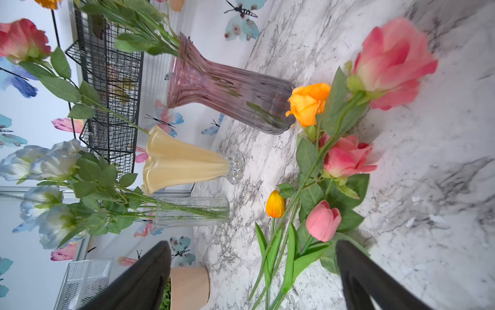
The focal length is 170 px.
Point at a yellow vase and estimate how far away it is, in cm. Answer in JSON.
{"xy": [179, 163], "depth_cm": 37.1}
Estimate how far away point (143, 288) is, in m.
0.076
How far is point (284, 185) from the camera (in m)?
0.311
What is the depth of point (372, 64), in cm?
16.5
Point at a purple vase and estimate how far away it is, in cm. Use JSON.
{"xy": [246, 95], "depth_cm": 28.2}
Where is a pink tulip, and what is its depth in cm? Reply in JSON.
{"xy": [323, 218], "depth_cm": 21.5}
